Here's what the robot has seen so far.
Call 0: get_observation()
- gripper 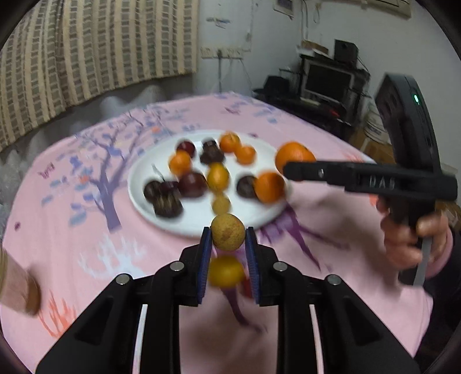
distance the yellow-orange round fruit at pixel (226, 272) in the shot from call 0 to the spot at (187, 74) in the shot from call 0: 1.193 m.
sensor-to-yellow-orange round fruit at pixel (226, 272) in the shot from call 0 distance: 0.153 m.
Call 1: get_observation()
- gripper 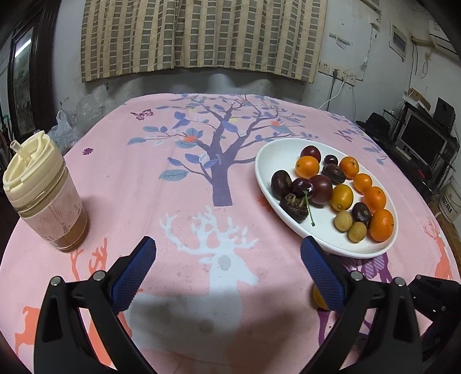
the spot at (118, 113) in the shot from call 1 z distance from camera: 0.412 m.
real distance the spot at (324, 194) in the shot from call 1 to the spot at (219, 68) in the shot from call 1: 0.982 m.
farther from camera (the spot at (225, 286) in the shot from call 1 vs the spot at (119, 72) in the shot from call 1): The spot at (119, 72) in the shot from call 1.
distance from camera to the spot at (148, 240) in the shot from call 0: 0.204 m.
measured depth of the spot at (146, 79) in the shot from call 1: 0.853 m.
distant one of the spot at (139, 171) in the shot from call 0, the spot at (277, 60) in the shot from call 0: The spot at (277, 60) in the shot from call 0.
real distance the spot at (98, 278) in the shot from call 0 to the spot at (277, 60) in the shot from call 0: 1.721 m.
